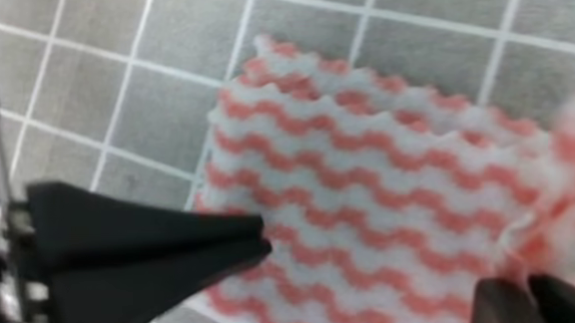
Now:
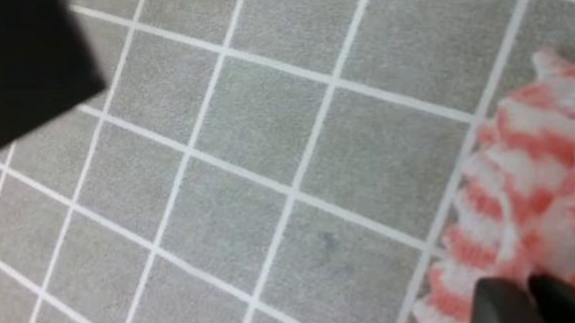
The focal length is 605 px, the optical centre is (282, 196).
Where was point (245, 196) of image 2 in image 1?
[70, 153]
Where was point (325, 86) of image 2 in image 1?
[126, 64]
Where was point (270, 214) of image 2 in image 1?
[89, 165]
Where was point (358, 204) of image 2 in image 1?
[151, 152]
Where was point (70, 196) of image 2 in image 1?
out of view
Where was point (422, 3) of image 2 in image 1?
[189, 1]
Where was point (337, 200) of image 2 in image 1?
[136, 150]
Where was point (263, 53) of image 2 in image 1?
[80, 41]
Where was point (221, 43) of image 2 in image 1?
[49, 34]
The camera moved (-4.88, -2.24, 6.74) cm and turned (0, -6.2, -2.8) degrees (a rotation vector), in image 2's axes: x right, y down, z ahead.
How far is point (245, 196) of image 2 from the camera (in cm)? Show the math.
In image 1: (70, 153)
Lens distortion: small
Corrected for the turn = (70, 153) rotated by (0, 6.2, 2.8) degrees = (143, 146)
Shift in x = 143 - 245 = -102 px
Pixels from centre = 143 - 282 = -139 px
Depth = (focal length * move right - pixels from centre * move ahead) / shift = (605 * (-4.88) - (-139) * 6.74) / (-102) = (-2952.4 - (-936.86)) / (-102) = -2015.54 / (-102) = 19.8 cm
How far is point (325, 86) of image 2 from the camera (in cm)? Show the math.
In image 1: (126, 64)
Lens distortion: small
Corrected for the turn = (126, 64) rotated by (0, 6.2, 2.8) degrees = (201, 61)
Shift in x = 201 - 325 = -124 px
Pixels from centre = 201 - 282 = -81 px
Depth = (focal length * move right - pixels from centre * move ahead) / shift = (605 * (-4.88) - (-81) * 6.74) / (-124) = (-2952.4 - (-545.94)) / (-124) = -2406.46 / (-124) = 19.4 cm
